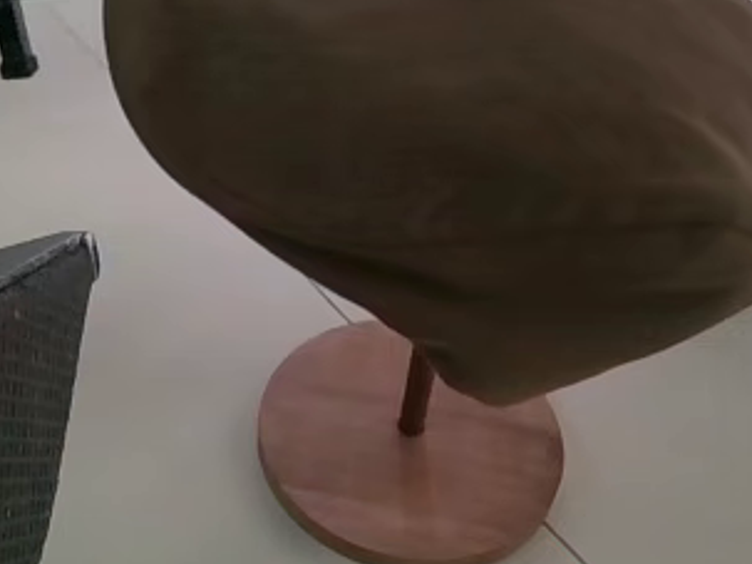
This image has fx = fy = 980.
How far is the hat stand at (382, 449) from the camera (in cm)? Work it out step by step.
Actual span: about 13.8 cm
Edge pixels: (263, 395), (541, 521)
Span in the image = sqrt((541 - 263)^2 + (521 - 395)^2) = 305 px
Distance from the camera = focal length * actual span / span in the image = 980 * 13.8 / 305 = 44.3 cm
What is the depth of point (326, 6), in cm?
27.9
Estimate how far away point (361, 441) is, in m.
0.452
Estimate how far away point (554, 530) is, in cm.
43.1
